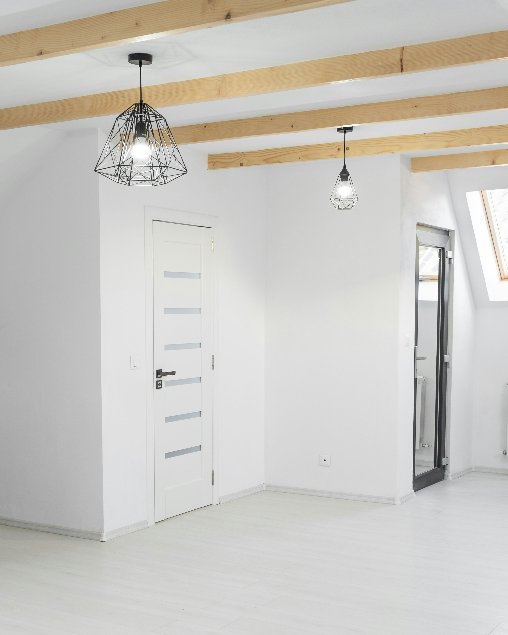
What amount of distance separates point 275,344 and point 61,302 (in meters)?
1.98

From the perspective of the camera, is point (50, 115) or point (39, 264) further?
point (39, 264)

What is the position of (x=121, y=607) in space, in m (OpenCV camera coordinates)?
(-0.66, 1.45, 3.93)

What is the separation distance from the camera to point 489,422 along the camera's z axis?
23.8ft

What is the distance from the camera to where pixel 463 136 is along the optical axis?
5111mm

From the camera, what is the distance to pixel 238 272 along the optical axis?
20.6 ft

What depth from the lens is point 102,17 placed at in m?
3.06

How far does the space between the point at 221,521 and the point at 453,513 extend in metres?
1.70

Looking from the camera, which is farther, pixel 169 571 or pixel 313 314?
pixel 313 314

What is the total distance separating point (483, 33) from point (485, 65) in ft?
1.48

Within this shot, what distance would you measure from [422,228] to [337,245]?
774mm

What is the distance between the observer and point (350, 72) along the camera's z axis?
3575mm

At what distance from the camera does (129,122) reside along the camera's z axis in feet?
12.0

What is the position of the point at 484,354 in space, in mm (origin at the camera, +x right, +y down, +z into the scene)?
(2177, 346, 7313)

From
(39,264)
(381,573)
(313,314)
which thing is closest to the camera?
(381,573)

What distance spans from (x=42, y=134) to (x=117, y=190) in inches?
23.3

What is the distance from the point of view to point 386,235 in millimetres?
5961

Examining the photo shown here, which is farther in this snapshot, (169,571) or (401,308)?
(401,308)

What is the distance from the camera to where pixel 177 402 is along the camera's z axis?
222 inches

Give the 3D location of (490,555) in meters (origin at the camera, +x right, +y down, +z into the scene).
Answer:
(1.44, 1.45, 4.74)

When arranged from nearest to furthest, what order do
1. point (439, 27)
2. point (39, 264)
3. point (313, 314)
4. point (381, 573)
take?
point (439, 27) < point (381, 573) < point (39, 264) < point (313, 314)

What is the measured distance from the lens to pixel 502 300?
7200 millimetres

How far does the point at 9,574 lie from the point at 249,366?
257cm
